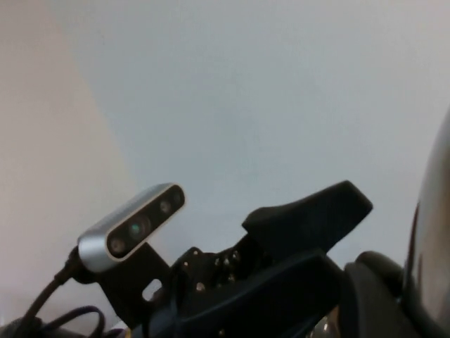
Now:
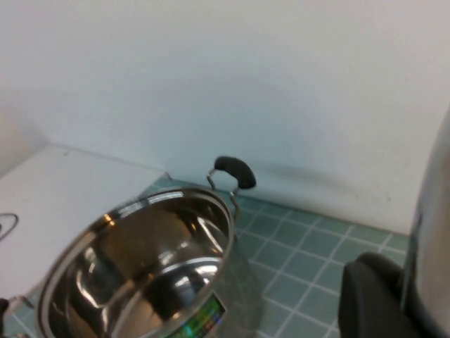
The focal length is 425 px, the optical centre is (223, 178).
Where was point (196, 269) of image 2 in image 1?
out of view
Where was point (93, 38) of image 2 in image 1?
[293, 162]
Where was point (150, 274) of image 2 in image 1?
out of view
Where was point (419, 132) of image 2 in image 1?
out of view
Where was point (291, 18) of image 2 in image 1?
out of view
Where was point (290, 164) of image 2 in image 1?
out of view
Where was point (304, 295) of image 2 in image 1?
out of view
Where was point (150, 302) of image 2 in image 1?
out of view
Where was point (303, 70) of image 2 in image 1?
out of view
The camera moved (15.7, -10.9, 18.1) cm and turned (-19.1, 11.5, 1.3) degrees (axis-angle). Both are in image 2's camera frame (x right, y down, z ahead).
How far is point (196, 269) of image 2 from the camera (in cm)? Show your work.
Match in image 1: out of view, so can't triangulate
Estimated depth ≈ 56.6 cm
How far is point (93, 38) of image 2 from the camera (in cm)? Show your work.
Match in image 1: (293, 162)
Lens distortion: small
Corrected for the turn = (293, 162) rotated by (19.1, -11.5, -1.3) degrees = (206, 13)
Parallax in x = 206 − 93 = 113 px
Pixels from centre = 206 − 223 = -17 px
Depth = (focal length × move right − pixels from centre × move ahead) / parallax = (425 × 15.7 − (-17) × 18.1) / 113 = (6672.5 − (-307.7)) / 113 = 6980.2 / 113 = 61.8 cm
